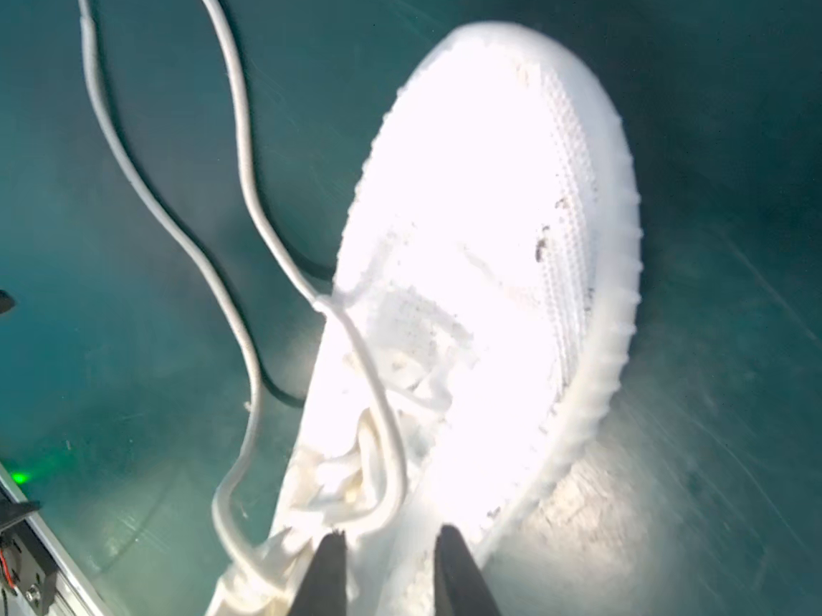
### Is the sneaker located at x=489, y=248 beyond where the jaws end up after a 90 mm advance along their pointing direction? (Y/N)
N

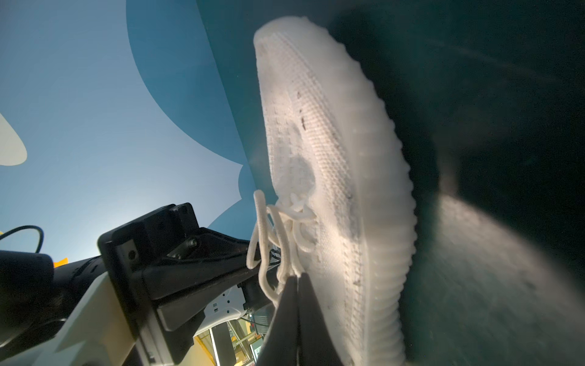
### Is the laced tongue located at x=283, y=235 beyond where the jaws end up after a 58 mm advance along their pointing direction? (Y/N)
N

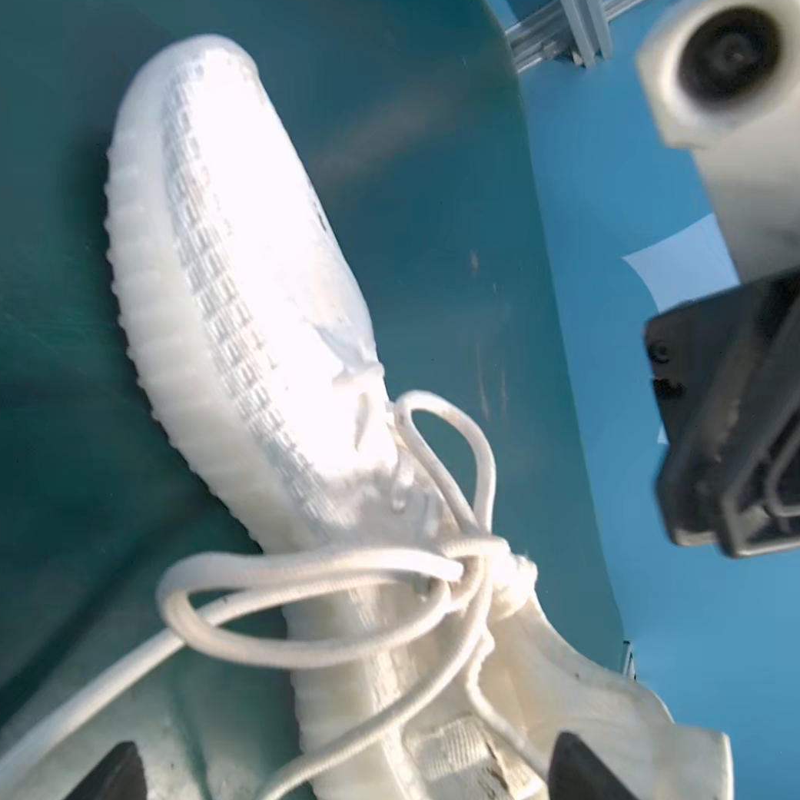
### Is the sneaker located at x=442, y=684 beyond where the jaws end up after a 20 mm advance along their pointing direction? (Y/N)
Y

